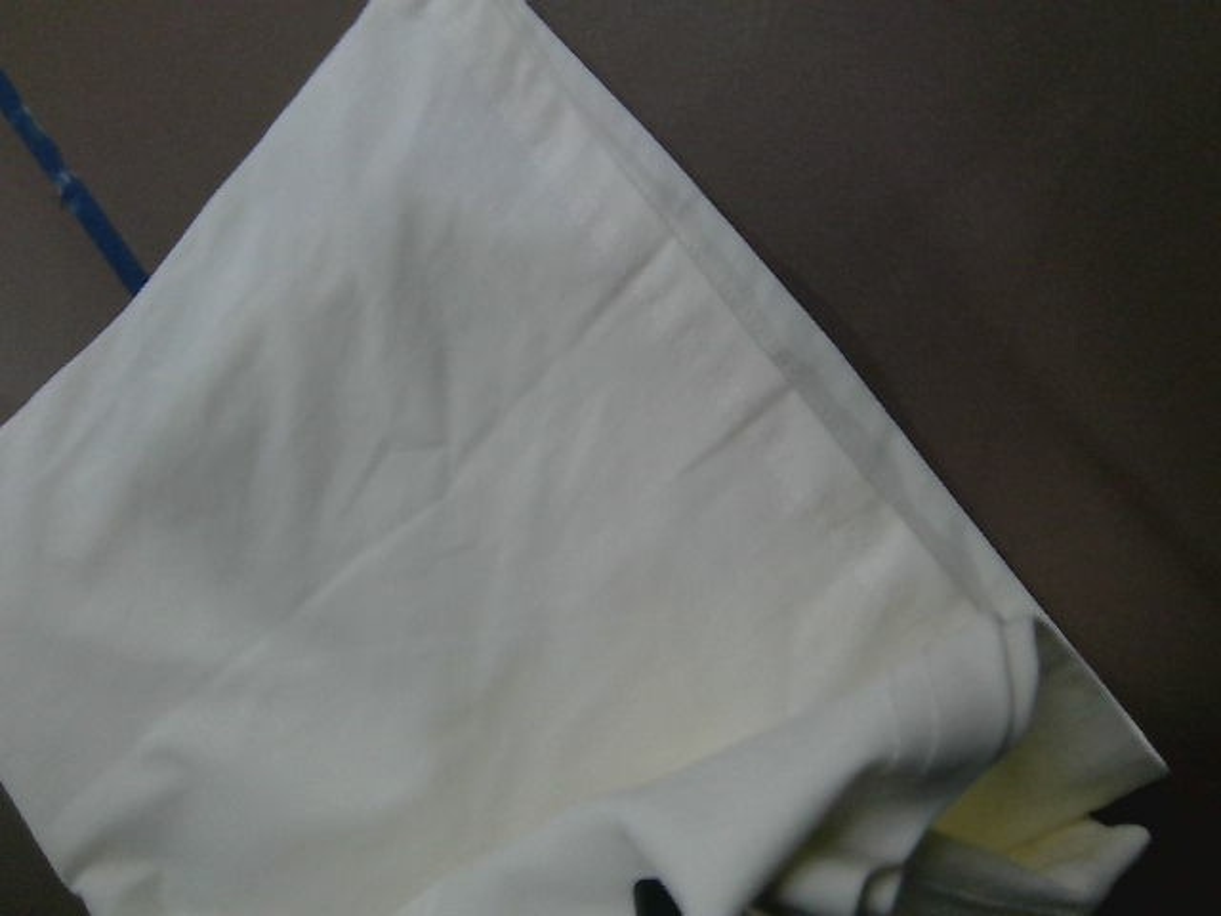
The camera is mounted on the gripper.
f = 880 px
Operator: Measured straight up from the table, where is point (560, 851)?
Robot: It's 2.0 inches up.
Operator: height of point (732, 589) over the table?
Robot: It's 0.0 inches up.
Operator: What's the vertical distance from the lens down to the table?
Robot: The camera is at 10.0 inches.
